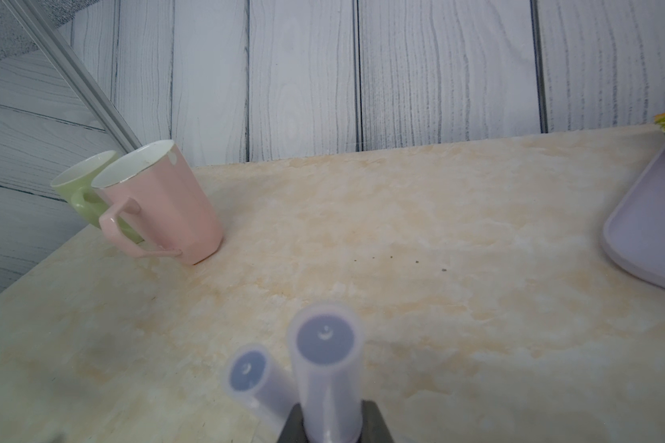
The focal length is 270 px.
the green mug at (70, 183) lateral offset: 298 mm left
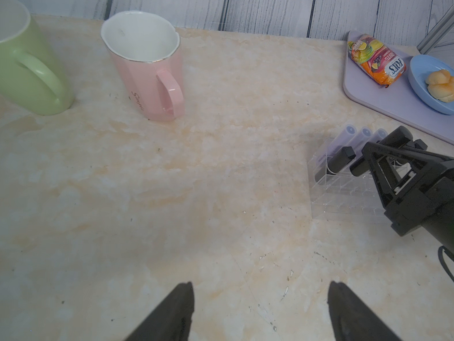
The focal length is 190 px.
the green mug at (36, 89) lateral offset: 253 mm left
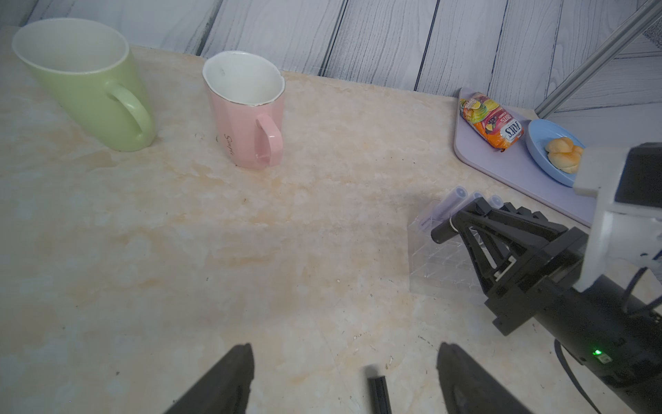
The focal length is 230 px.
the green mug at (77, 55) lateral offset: 257 mm left
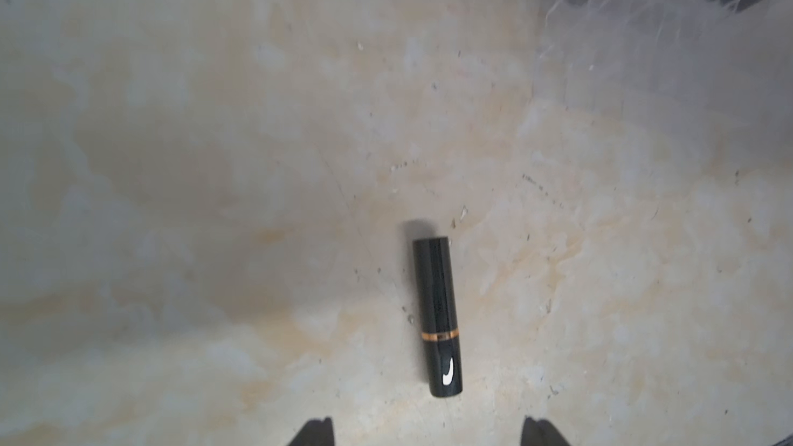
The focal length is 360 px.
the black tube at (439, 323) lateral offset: 11 mm right
